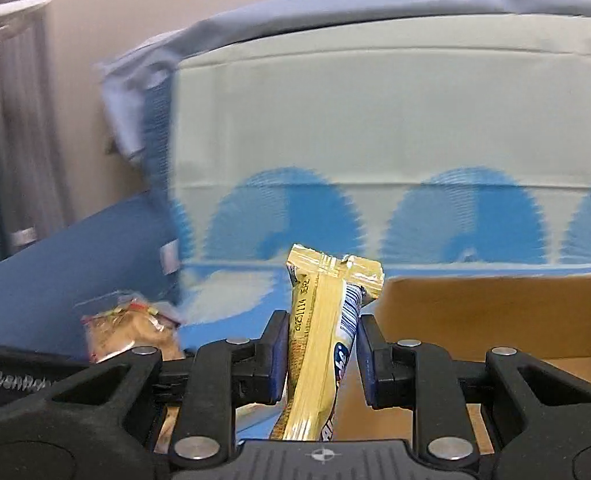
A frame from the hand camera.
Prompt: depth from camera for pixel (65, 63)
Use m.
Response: About 0.948 m from the camera.

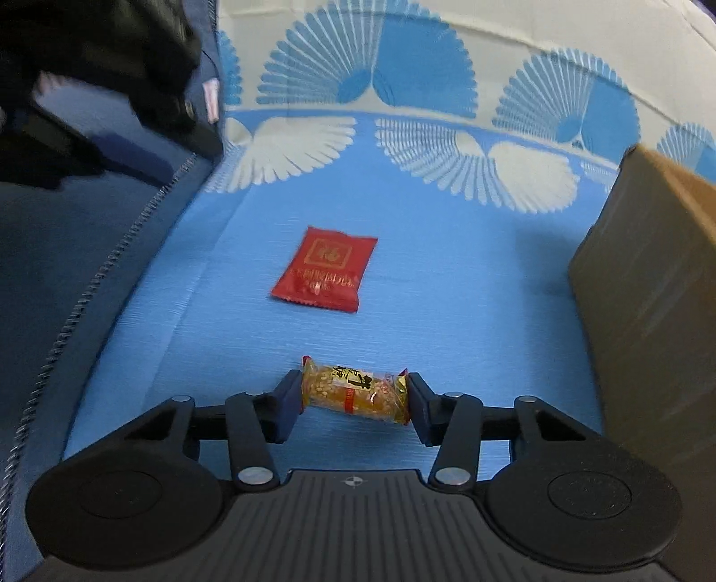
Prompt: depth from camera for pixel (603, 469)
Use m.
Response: About 0.048 m from the camera.

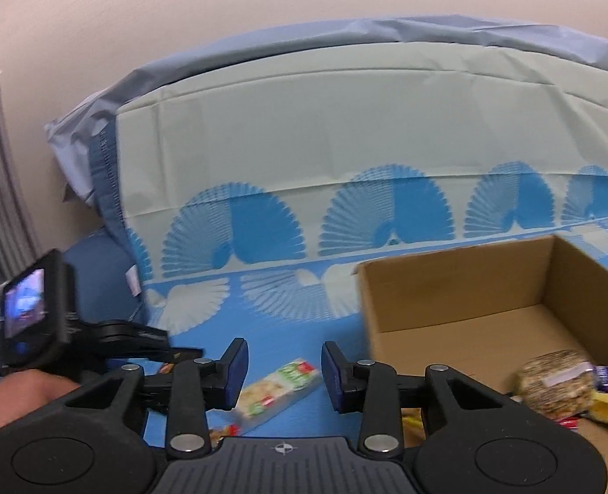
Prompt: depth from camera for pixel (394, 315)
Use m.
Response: About 0.385 m from the camera.

